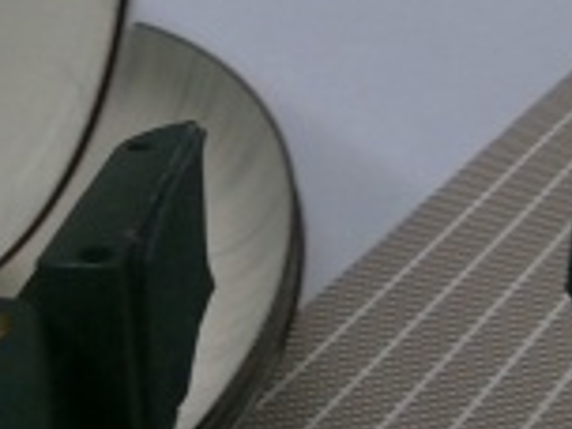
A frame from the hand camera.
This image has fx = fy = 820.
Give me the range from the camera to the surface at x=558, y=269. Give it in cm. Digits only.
22.3

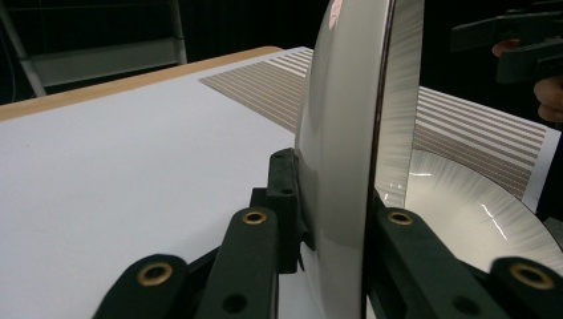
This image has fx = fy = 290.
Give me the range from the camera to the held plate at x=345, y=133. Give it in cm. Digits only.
6.7

